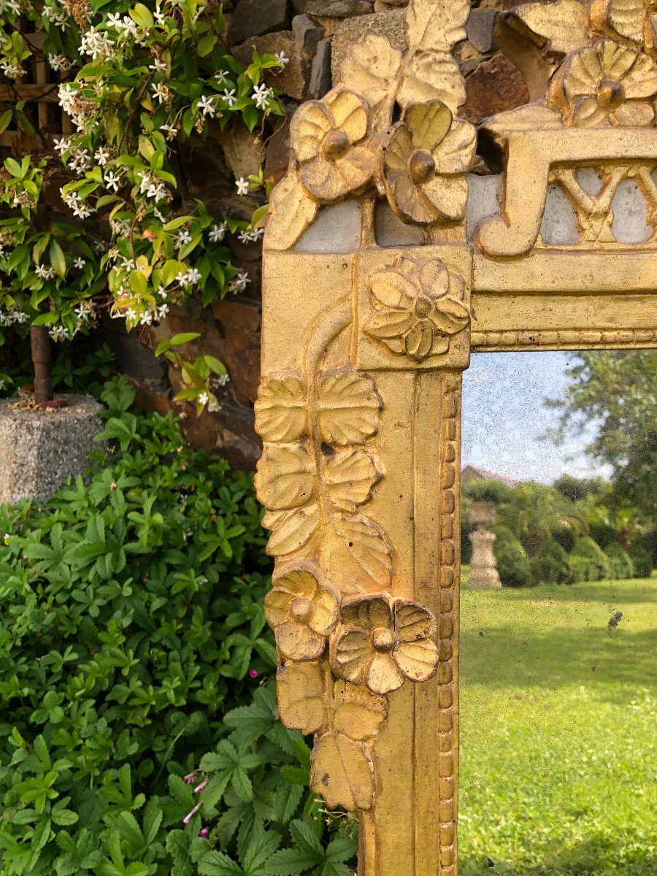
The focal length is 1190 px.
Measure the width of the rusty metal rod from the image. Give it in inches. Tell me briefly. I'd say 0.7 inches.
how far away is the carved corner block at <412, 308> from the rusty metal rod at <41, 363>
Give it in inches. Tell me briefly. I get 31.8 inches.
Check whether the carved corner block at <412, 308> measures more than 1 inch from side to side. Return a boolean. true
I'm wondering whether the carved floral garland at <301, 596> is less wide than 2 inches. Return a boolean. false
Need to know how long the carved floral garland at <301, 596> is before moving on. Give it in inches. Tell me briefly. It comes to about 11.2 inches.
